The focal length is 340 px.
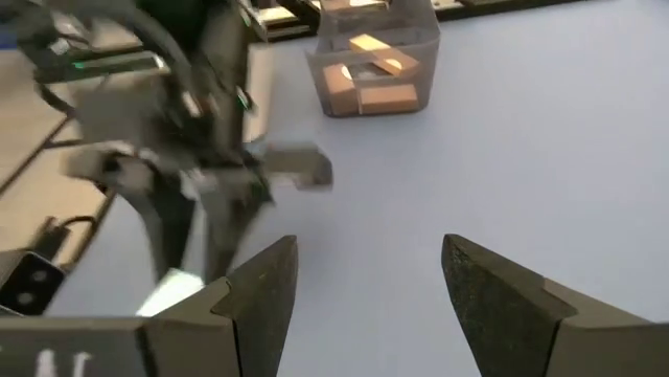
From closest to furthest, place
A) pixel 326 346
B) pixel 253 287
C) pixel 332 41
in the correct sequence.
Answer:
pixel 253 287 → pixel 326 346 → pixel 332 41

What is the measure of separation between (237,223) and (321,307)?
0.08 m

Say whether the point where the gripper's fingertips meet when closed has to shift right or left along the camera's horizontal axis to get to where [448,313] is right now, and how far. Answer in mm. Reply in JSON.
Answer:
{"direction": "right", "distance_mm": 64}

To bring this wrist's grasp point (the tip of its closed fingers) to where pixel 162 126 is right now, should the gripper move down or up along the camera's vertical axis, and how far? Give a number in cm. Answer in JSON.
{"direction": "up", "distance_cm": 5.2}

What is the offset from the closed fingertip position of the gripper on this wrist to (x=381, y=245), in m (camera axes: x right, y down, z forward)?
(0.024, 0.025, 0.156)

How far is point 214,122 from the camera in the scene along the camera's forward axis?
0.21m

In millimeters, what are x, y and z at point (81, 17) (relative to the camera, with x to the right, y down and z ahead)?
(-131, -89, 171)

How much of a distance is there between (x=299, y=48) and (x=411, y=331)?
449mm

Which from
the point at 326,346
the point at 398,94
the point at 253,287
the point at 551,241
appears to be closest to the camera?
the point at 253,287

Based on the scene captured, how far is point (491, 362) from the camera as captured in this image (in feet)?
0.26

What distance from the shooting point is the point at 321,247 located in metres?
0.27

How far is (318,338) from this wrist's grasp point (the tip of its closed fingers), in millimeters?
142

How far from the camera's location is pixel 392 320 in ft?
0.74

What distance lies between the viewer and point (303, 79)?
1.500ft

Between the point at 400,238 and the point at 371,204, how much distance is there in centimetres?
4.2

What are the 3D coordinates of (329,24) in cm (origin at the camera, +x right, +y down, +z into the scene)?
(-0.9, -22.6, 45.8)

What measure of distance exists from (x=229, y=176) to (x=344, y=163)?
138 millimetres

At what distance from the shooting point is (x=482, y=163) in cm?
30.6

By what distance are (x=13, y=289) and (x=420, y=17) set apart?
489 millimetres

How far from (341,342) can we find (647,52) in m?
0.46

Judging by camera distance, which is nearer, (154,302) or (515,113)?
(154,302)

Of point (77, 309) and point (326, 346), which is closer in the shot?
point (326, 346)

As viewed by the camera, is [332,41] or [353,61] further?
[332,41]

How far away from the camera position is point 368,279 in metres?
0.25

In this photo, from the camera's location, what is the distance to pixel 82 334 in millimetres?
35

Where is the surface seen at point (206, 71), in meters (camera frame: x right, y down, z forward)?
(-0.082, -0.075, 0.213)

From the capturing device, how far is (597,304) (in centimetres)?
6.2
